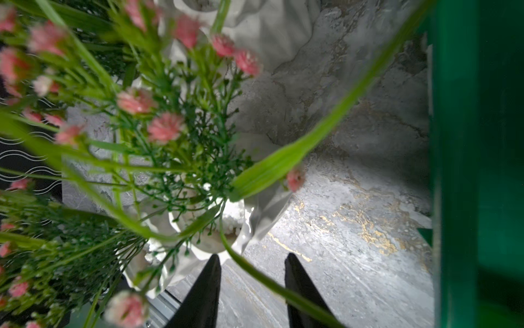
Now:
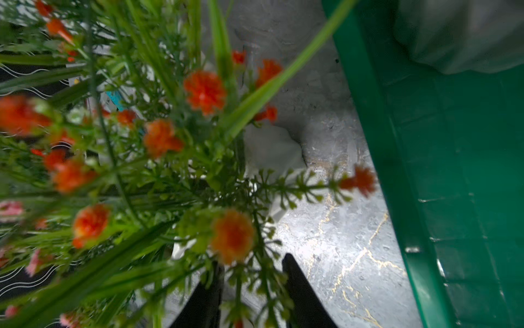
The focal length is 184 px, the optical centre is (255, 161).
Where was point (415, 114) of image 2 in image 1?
out of view
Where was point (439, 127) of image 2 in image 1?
out of view
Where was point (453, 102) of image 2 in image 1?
out of view
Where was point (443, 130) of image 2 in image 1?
out of view
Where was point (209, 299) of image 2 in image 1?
on the gripper
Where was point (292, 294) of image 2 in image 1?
on the gripper
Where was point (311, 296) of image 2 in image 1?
on the gripper
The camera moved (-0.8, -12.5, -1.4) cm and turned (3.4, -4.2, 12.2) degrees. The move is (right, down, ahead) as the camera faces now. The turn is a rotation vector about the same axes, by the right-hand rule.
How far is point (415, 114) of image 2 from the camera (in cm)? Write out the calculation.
Same point in image 1: out of view, so can't triangulate
Depth: about 12.8 cm
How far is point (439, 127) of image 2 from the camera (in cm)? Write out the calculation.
Same point in image 1: out of view, so can't triangulate
Depth: about 12.3 cm
